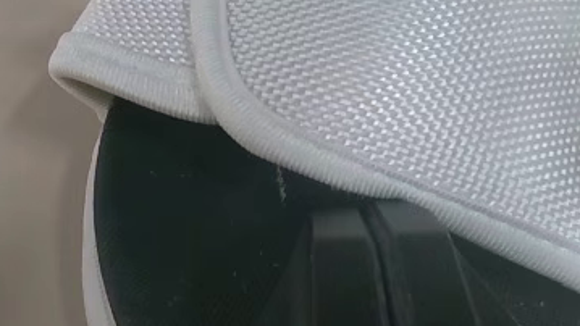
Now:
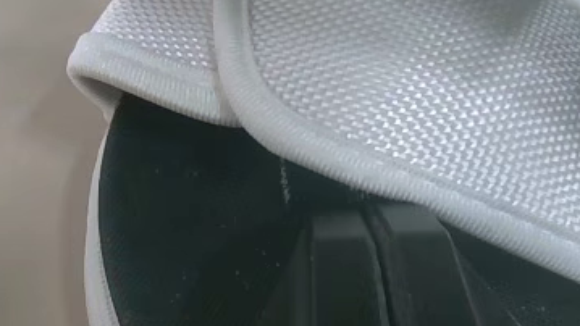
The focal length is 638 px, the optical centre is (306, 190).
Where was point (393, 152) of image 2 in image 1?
[371, 153]
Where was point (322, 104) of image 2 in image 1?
[301, 103]
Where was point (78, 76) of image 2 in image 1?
[60, 77]
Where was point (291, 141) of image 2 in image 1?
[272, 140]
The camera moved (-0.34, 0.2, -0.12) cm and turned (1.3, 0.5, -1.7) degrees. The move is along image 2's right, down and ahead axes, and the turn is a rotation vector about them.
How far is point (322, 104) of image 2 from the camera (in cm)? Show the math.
Match in image 1: (301, 103)
Lens distortion: small
Corrected for the turn = (301, 103) rotated by (-1.3, -0.5, 1.7) degrees = (298, 118)
Shift in x = 298 − 322 = -24 px
Pixels from centre = 298 − 306 = -8 px
Depth = (focal length × move right − pixels from centre × move ahead) / shift = (638 × (-0.34) − (-8) × (-0.12)) / (-24) = (-216.92 − 0.96) / (-24) = -217.88 / (-24) = 9.1 cm
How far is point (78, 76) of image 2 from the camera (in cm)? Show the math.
Match in image 1: (60, 77)
Lens distortion: small
Corrected for the turn = (60, 77) rotated by (-1.3, -0.5, 1.7) degrees = (58, 84)
Shift in x = 58 − 78 = -20 px
Pixels from centre = 58 − 306 = -248 px
Depth = (focal length × move right − pixels from centre × move ahead) / shift = (638 × (-0.34) − (-248) × (-0.12)) / (-20) = (-216.92 − 29.76) / (-20) = -246.68 / (-20) = 12.3 cm
